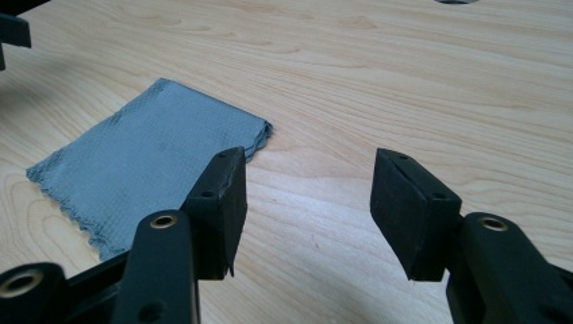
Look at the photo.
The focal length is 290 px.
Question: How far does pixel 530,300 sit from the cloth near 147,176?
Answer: 7.7 in

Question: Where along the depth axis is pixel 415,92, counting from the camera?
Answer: 8.2 in

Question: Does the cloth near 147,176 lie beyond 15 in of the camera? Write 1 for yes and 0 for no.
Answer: 0

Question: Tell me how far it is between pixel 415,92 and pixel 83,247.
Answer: 9.2 in

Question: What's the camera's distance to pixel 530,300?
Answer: 1.9 in

